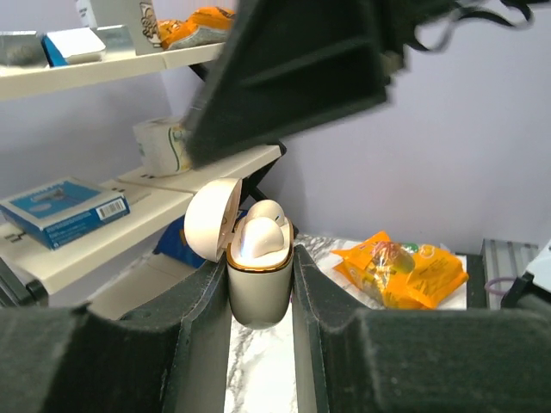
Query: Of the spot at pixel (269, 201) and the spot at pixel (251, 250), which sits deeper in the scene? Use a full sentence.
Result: Between the spot at pixel (269, 201) and the spot at pixel (251, 250), the more distant from the lens is the spot at pixel (269, 201).
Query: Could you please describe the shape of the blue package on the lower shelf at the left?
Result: It is a flat, rectangular box.
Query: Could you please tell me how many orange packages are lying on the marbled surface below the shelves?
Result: One
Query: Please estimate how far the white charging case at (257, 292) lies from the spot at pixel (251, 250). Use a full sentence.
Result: The distance separating the white charging case at (257, 292) and the spot at pixel (251, 250) is roughly 14 mm.
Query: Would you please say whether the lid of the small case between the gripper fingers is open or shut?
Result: It is open
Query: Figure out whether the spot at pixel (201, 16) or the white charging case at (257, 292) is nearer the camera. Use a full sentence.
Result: Of the white charging case at (257, 292) and the spot at pixel (201, 16), nearest the camera position is the white charging case at (257, 292).
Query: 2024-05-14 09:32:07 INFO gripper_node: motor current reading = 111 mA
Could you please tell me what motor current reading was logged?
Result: 111 mA
